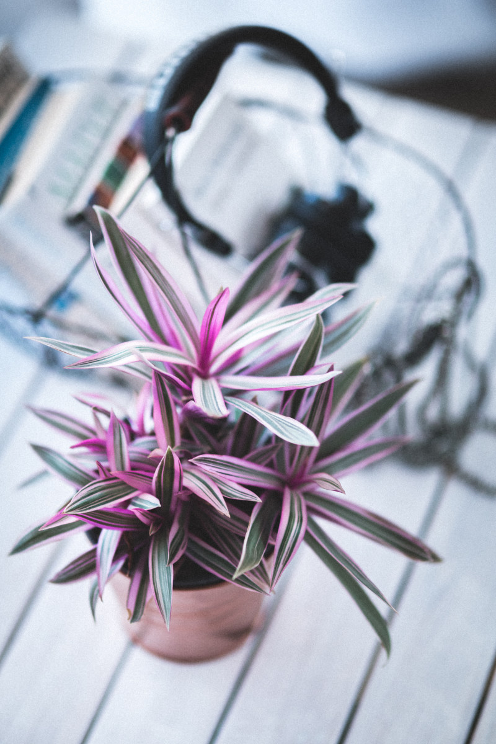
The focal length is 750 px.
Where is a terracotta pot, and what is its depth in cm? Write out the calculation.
Location: (196, 621)
Edge pixels: (127, 627), (260, 615)
Apparent size = √((260 - 127)² + (627 - 615)²) = 134 px
Real size ≈ 9.6 cm
Distance from the camera = focal length × real size / apparent size = 750 × 9.6 / 134 = 53.7 cm
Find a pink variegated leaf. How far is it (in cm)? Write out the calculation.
Location: (155, 271)
Edge pixels: (95, 208), (198, 347)
Apparent size = √((198 - 95)² + (347 - 208)²) = 173 px
Real size ≈ 10.6 cm
Distance from the camera = focal length × real size / apparent size = 750 × 10.6 / 173 = 46.0 cm
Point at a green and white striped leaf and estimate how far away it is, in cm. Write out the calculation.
Location: (353, 592)
Edge pixels: (307, 529), (390, 648)
Apparent size = √((390 - 307)² + (648 - 529)²) = 145 px
Real size ≈ 9.1 cm
Distance from the camera = focal length × real size / apparent size = 750 × 9.1 / 145 = 47.1 cm
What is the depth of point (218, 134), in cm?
69.2
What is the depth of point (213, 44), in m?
0.529
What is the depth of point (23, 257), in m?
0.699
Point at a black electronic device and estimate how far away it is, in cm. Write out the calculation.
Location: (193, 90)
Edge pixels: (151, 160), (302, 44)
Apparent size = √((302 - 151)² + (160 - 44)²) = 190 px
Real size ≈ 13.6 cm
Distance from the camera = focal length × real size / apparent size = 750 × 13.6 / 190 = 53.7 cm
